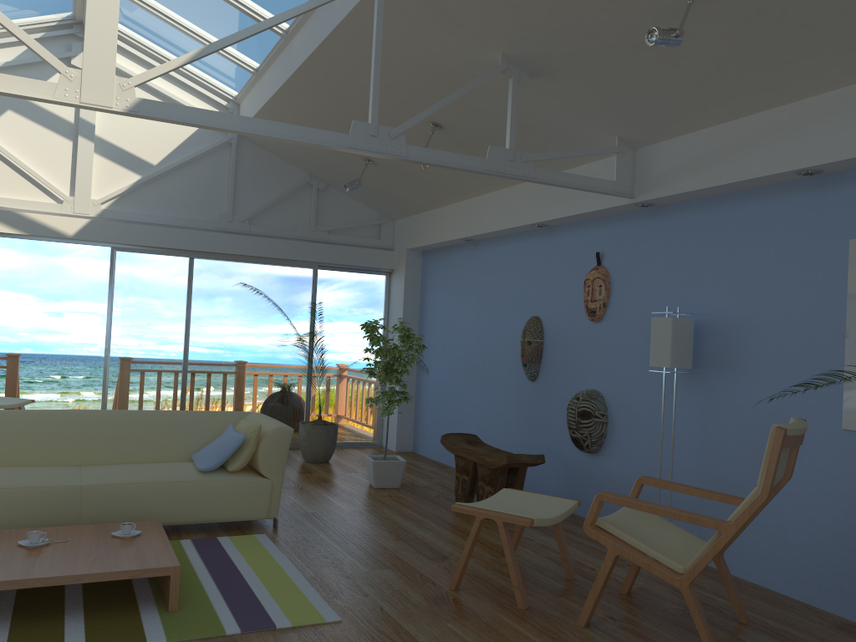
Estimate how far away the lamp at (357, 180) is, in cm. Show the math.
Endpoints: (371, 160), (348, 192)
Actual size ≈ 36.8 cm
Size in the image = √((371 - 348)² + (192 - 160)²) = 39 px
Focal length ≈ 740 px
Depth = focal length · actual size / size in the image = 740 · 36.8 / 39 = 698.3 cm
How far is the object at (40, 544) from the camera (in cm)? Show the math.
Endpoints: (17, 544), (51, 540)
Actual size ≈ 15.6 cm
Size in the image = √((51 - 17)² + (544 - 540)²) = 34 px
Depth = focal length · actual size / size in the image = 740 · 15.6 / 34 = 339.5 cm
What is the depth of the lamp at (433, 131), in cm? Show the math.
Endpoints: (436, 122), (421, 167)
Actual size ≈ 36.1 cm
Size in the image = √((436 - 421)² + (167 - 122)²) = 47 px
Depth = focal length · actual size / size in the image = 740 · 36.1 / 47 = 568.4 cm
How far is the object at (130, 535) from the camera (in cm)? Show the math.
Endpoints: (111, 533), (141, 533)
Actual size ≈ 14.8 cm
Size in the image = 141 - 111 = 30 px
Depth = focal length · actual size / size in the image = 740 · 14.8 / 30 = 365.1 cm
